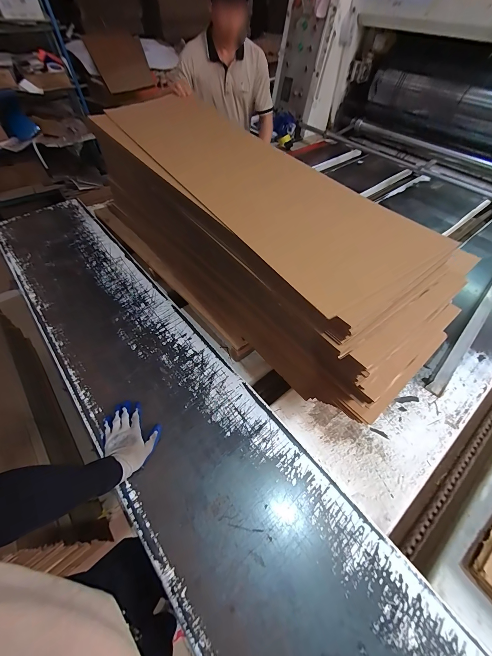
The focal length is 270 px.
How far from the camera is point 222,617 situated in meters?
0.449

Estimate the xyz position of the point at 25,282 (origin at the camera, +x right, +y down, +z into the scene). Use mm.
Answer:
(-655, -134, 804)

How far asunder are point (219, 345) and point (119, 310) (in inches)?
11.89

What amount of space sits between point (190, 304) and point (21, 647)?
0.722 metres

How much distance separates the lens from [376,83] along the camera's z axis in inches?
58.23

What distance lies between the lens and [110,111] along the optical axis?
2.542ft

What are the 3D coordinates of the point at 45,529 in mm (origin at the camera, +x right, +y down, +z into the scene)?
(-457, 459, 617)

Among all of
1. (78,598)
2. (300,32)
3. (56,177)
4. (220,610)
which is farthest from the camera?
(56,177)

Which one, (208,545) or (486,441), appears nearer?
(208,545)

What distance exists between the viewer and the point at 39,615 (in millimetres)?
243

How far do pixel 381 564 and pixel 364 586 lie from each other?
49 mm

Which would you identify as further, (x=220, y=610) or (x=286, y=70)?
(x=286, y=70)

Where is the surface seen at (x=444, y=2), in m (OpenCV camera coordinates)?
(0.793, -1.304, 1.083)

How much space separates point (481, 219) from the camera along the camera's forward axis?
121.0 centimetres

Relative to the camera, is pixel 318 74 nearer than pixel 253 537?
No

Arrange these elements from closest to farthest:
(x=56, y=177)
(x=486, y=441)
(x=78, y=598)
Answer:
1. (x=78, y=598)
2. (x=486, y=441)
3. (x=56, y=177)

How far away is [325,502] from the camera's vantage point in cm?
55.4

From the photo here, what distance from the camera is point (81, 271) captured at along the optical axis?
83.2 centimetres

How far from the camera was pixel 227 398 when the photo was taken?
0.663 m

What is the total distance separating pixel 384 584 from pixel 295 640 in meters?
0.181

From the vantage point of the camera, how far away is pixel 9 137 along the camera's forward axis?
60.40 inches

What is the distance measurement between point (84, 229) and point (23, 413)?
60.9 centimetres

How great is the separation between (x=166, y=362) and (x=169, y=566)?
1.338ft
